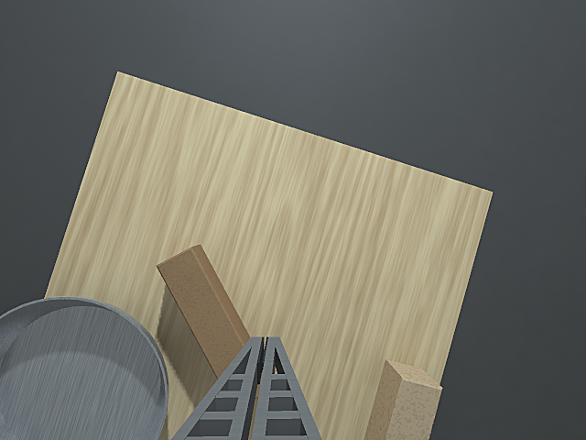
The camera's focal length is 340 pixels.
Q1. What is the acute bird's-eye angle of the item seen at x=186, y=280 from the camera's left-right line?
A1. 62 degrees

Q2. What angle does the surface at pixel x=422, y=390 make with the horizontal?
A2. 0 degrees

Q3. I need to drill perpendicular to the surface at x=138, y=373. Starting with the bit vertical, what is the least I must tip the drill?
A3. 0 degrees

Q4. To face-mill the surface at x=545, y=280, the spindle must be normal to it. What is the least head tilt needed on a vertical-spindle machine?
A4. 0 degrees

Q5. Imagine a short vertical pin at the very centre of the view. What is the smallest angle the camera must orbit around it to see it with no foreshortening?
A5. 85 degrees

